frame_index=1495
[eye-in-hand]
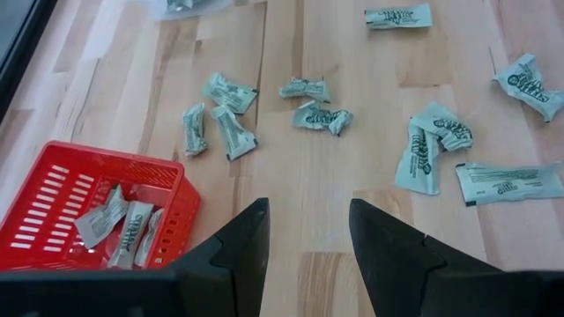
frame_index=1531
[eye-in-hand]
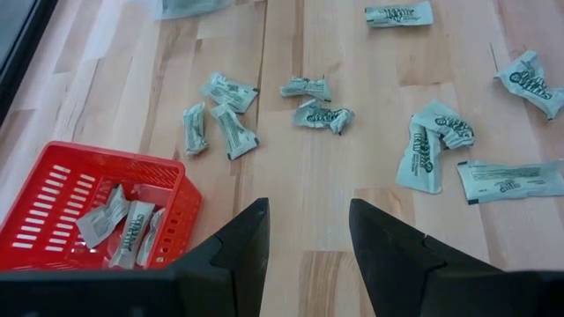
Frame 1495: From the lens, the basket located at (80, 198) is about 28 centimetres away.
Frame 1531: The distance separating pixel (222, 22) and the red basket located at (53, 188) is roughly 25 centimetres.
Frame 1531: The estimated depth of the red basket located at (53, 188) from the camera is 26 centimetres.
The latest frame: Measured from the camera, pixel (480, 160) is 21 centimetres away.
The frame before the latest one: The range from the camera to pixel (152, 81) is 33 centimetres.
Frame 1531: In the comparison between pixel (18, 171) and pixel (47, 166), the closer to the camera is pixel (47, 166).
